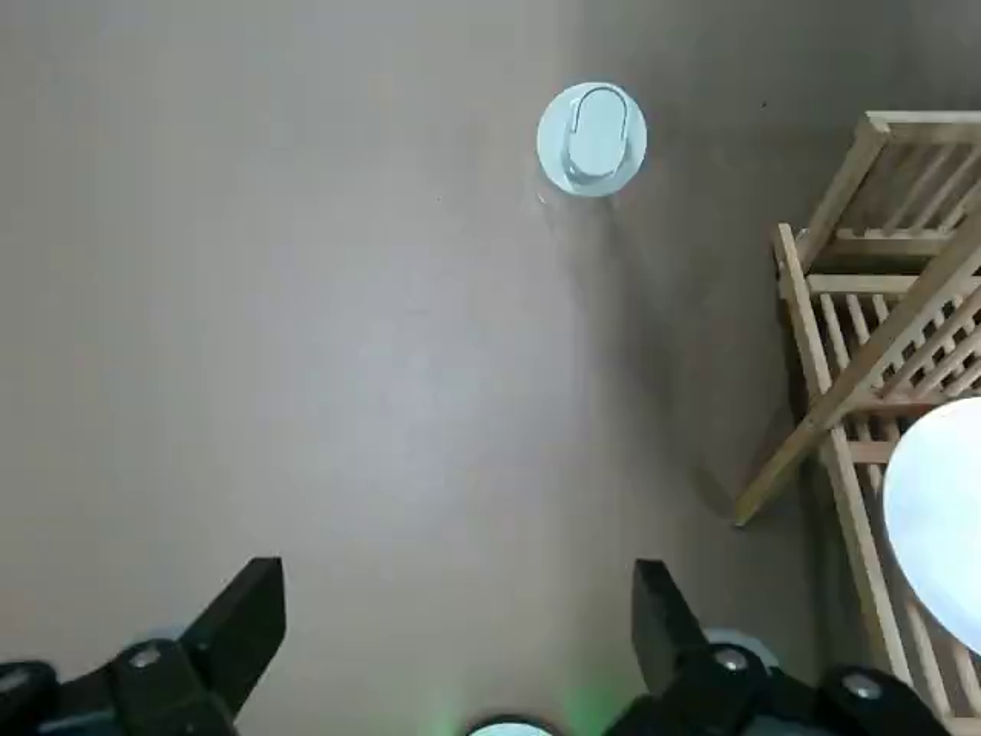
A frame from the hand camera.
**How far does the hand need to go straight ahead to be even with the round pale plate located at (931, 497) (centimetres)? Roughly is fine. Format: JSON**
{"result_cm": 26}

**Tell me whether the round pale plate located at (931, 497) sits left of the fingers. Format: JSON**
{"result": false}

